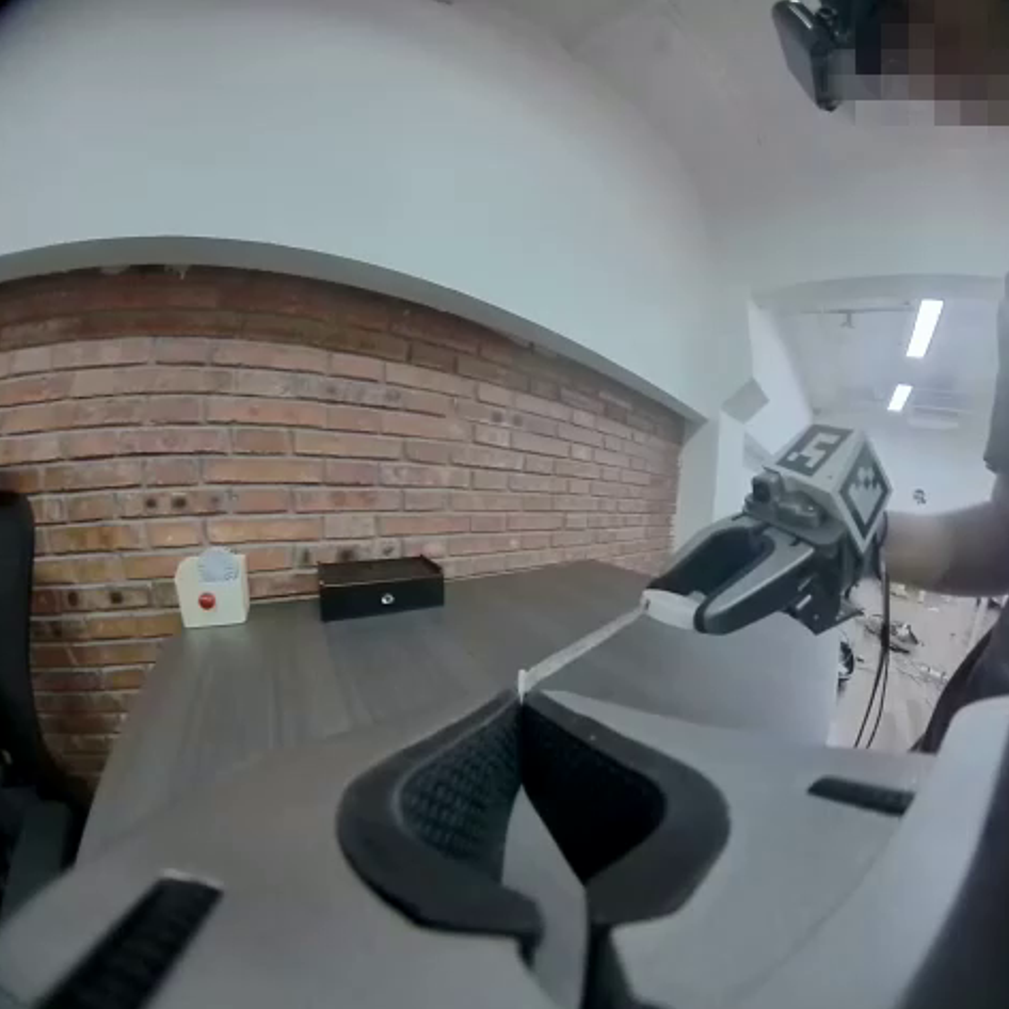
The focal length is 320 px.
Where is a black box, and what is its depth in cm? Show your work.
Location: (378, 587)
Opposite edges: (318, 593), (441, 581)
Size in pixels = sqrt((441 - 318)**2 + (593 - 581)**2) = 124 px
Actual size ~ 24.0 cm
Depth = focal length * actual size / size in pixels = 320 * 24.0 / 124 = 61.9 cm
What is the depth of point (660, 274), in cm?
100.9
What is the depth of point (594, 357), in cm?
91.9
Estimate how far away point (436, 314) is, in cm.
70.3
